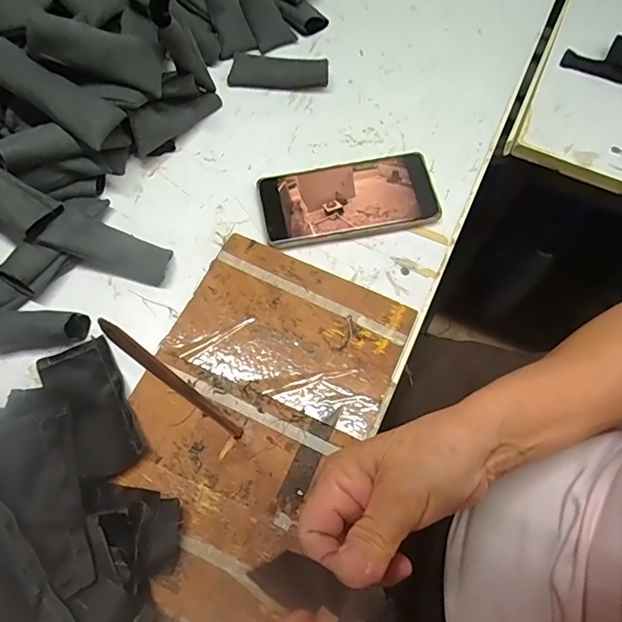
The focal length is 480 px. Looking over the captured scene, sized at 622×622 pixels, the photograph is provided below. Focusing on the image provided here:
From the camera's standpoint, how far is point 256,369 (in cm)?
37.7

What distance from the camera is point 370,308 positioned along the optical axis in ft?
1.307

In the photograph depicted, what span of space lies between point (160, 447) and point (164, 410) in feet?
0.091

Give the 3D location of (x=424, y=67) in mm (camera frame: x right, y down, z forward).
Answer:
(123, -264, 515)

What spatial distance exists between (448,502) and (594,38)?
0.648m

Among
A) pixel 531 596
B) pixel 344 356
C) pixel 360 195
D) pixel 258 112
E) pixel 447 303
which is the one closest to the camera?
pixel 531 596

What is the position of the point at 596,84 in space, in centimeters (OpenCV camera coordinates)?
(29.9, -23.8, 49.8)

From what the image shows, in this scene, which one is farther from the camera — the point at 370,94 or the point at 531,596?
the point at 370,94

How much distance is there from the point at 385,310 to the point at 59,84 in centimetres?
33.2

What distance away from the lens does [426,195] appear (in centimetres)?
43.8

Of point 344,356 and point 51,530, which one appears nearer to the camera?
point 51,530

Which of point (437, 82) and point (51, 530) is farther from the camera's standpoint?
point (437, 82)

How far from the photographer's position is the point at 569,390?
27.4cm

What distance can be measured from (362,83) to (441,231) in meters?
0.193

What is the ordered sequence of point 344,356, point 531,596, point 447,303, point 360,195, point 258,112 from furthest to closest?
point 447,303 > point 258,112 > point 360,195 > point 344,356 > point 531,596

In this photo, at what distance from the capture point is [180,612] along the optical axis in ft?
1.030

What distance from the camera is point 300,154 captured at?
0.473 m

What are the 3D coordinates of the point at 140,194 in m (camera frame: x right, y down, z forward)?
(-0.162, -0.111, 0.452)

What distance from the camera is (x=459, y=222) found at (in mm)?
441

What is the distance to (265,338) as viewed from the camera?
0.387 m

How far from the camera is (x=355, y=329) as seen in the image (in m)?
0.390

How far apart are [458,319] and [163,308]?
0.738m

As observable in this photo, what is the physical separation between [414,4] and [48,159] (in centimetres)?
43.7
